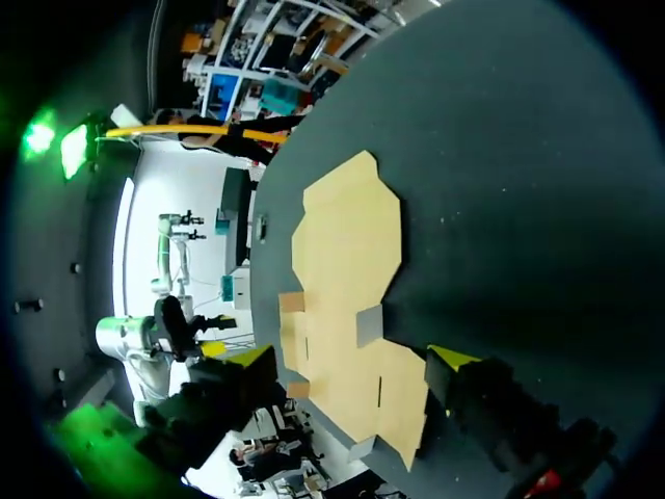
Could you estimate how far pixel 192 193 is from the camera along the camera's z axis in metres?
2.527

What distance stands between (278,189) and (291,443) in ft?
9.533

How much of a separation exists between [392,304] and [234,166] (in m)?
3.674

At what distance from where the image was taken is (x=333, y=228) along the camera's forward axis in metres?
0.308

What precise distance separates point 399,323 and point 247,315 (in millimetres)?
3202

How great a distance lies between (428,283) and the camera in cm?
18.2

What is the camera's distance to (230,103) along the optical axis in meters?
2.025

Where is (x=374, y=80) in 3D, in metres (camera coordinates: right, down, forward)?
(0.040, -0.277, 0.233)

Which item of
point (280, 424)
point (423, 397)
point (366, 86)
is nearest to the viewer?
point (423, 397)

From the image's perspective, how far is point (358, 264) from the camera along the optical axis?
0.850 feet

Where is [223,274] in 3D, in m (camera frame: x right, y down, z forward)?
(-1.784, 0.111, 2.775)

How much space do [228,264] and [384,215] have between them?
6.415 ft

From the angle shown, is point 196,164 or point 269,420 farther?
point 196,164

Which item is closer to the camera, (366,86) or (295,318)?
(366,86)

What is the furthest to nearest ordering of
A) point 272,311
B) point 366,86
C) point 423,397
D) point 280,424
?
point 280,424, point 272,311, point 366,86, point 423,397

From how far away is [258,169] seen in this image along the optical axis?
314.0 cm

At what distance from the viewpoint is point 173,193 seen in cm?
233.1

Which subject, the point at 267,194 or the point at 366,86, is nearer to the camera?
the point at 366,86

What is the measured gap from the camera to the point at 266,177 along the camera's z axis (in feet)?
2.248

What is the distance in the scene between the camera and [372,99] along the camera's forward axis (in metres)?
0.238

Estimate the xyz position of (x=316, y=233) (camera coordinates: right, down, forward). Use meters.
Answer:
(-0.051, -0.055, 0.348)

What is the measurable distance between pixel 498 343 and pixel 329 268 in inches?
9.37

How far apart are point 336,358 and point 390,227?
0.662 ft
